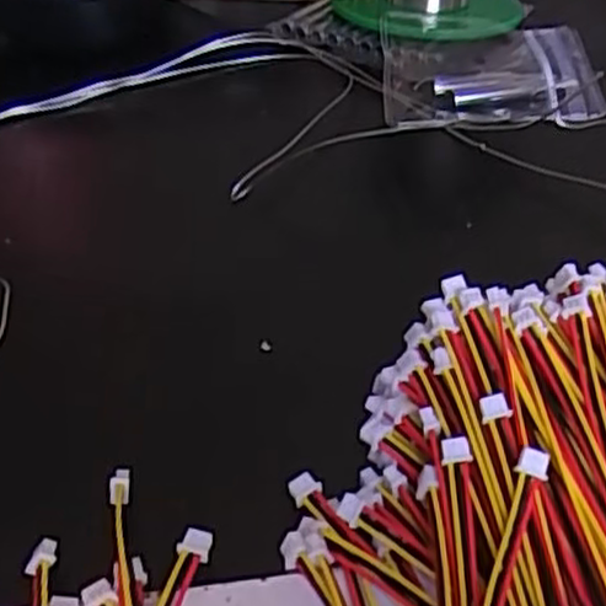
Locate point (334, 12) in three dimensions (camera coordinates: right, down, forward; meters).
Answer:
(0.011, -0.100, 0.292)

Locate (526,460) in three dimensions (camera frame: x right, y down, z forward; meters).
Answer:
(0.038, 0.027, 0.145)

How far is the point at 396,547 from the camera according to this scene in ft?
0.509

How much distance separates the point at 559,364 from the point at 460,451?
0.099ft

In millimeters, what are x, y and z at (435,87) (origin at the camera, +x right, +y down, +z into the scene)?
(42, -68, 265)

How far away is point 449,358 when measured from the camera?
0.532ft

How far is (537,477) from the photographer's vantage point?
14.5 centimetres

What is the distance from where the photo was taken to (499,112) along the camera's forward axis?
257 mm

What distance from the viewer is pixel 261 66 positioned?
290mm

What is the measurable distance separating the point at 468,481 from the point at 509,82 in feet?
0.494

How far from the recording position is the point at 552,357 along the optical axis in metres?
0.168

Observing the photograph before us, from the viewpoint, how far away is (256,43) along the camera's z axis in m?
0.286

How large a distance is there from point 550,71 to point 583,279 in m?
0.113

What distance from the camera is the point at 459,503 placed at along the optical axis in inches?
5.97

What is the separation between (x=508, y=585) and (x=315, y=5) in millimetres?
221

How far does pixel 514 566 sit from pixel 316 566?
35mm

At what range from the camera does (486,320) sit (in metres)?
0.166

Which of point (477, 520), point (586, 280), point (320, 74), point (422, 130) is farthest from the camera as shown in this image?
point (320, 74)

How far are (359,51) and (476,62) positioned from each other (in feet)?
0.137

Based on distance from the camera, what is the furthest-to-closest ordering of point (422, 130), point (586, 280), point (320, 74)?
point (320, 74)
point (422, 130)
point (586, 280)

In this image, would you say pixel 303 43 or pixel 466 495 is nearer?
pixel 466 495

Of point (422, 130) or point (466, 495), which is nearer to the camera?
point (466, 495)

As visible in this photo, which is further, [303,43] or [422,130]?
[303,43]
